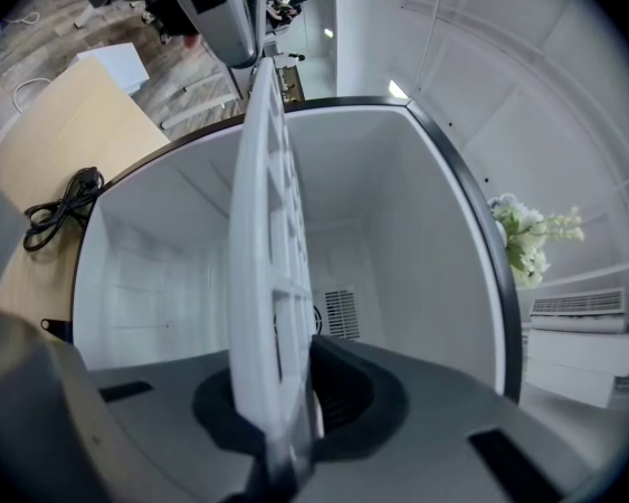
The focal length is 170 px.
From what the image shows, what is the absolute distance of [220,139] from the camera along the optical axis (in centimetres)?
12.6

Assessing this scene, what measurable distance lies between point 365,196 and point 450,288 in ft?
0.568

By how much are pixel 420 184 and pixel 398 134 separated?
0.057 m

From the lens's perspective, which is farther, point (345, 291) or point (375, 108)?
point (345, 291)

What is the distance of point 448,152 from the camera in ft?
0.339

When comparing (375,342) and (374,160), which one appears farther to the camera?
(375,342)

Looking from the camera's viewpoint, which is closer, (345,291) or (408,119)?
(408,119)

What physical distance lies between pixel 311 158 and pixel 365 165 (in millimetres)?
65

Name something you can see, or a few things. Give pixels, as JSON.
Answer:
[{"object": "shelf", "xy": [266, 241]}]

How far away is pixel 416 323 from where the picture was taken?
15.2 centimetres

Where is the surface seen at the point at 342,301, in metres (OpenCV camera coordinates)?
(0.047, 0.083, 0.273)

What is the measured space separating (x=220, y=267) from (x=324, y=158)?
269mm

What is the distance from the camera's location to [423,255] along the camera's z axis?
135mm

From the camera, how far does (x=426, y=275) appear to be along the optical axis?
0.438 ft

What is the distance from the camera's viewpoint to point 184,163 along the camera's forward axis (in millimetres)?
137

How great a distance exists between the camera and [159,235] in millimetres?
239

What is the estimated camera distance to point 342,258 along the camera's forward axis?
29.3cm

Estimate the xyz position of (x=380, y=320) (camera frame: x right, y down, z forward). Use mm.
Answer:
(106, 110, 252)
